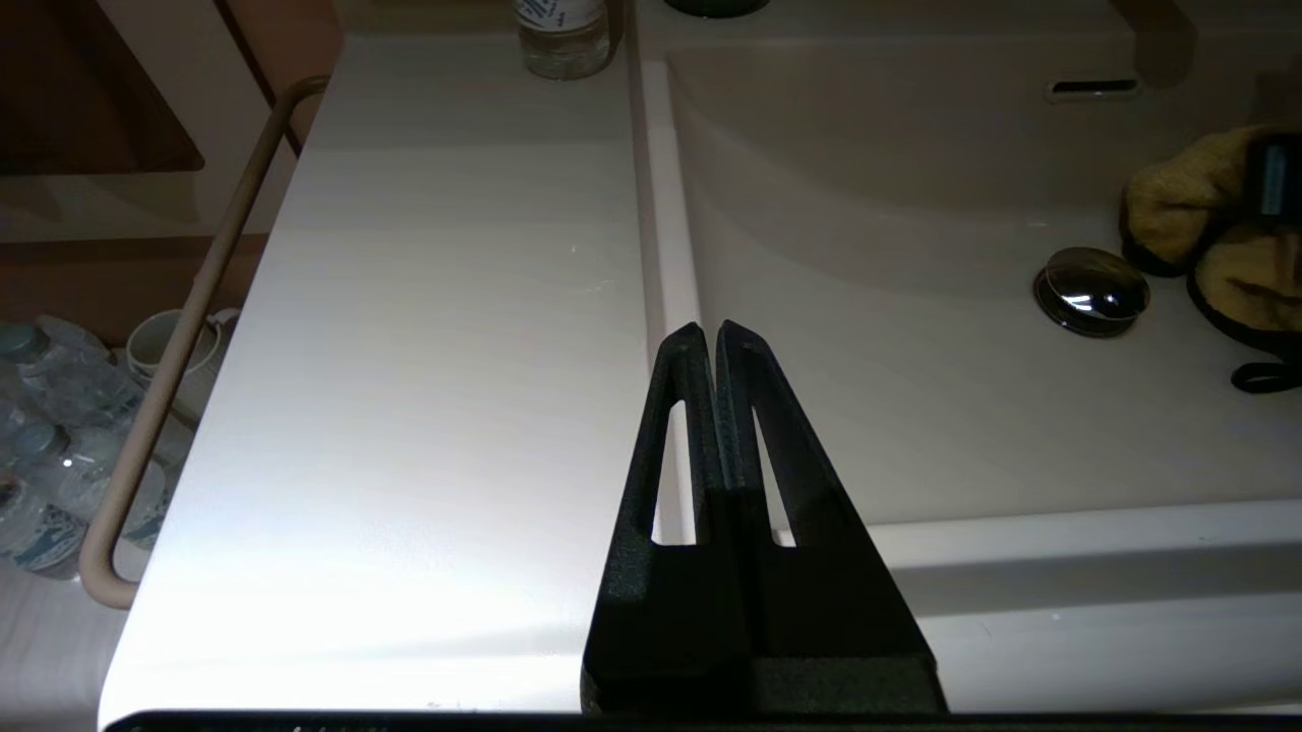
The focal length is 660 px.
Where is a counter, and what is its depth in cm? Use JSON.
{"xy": [426, 357], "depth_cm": 39.8}
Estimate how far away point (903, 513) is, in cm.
36.8
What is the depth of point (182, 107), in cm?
66.0
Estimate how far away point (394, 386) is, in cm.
38.7
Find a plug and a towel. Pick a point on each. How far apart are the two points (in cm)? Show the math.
Plug: at (1092, 292), depth ~ 45.9 cm
Towel: at (1210, 225), depth ~ 47.0 cm
Difference in the image plane ~ 10.6 cm
Depth difference = 47.0 - 45.9 = 1.1 cm
Total distance = sqrt(difference in the image plane**2 + depth difference**2) = sqrt(10.6**2 + 1.1**2) = 10.7 cm
